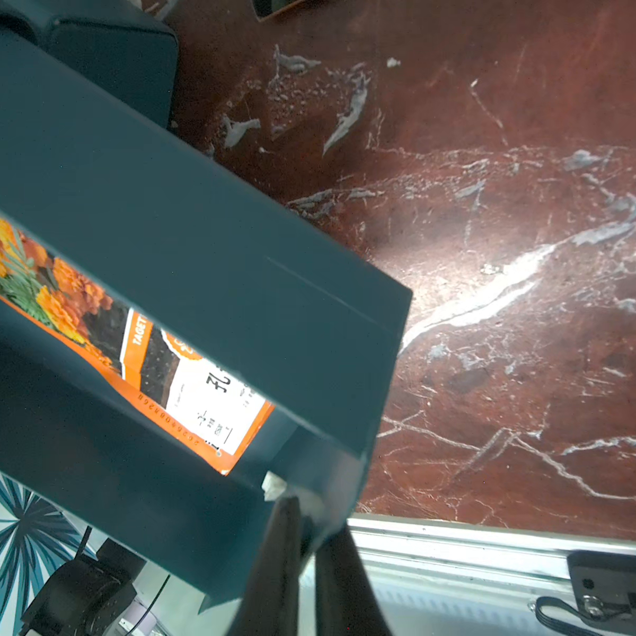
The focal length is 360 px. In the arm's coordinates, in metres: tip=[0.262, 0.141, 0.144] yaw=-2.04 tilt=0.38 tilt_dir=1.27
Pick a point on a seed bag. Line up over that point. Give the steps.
Seed bag: at (112, 330)
Where the gripper would land: (396, 288)
Offset right in the picture ≈ -0.112 m
Offset up in the picture ≈ 0.003 m
Picture right, in the arm's axes = (cos(yaw), sin(yaw)) = (cos(-2.04), sin(-2.04)) = (-0.452, -0.892)
Picture up, in the arm's axes = (-sin(yaw), cos(yaw)) = (0.892, -0.452)
Move = offset right · picture right + offset up · picture up = -0.112 · (-0.452, -0.892) + 0.003 · (0.892, -0.452) = (0.053, 0.099) m
Goal = tip + move = (0.262, 0.141) + (0.053, 0.099) = (0.315, 0.240) m
Length of the move = √(0.053² + 0.099²) = 0.112 m
Lined up before moving (within 0.02 m)? 0.112 ≥ 0.02, so no
